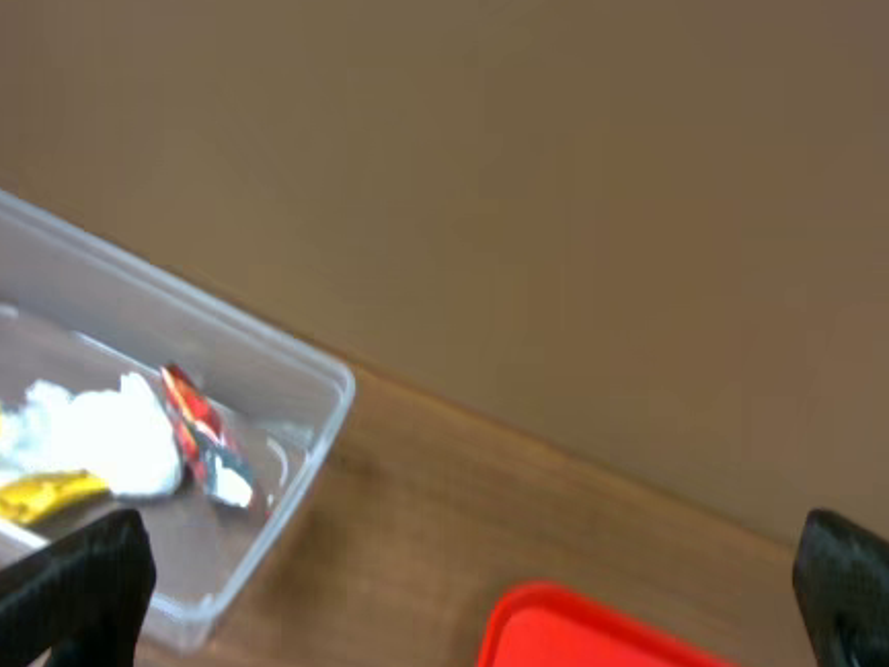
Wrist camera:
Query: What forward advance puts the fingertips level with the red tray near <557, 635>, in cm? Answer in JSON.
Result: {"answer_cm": 25.5}
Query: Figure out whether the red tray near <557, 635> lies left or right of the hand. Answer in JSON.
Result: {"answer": "right"}
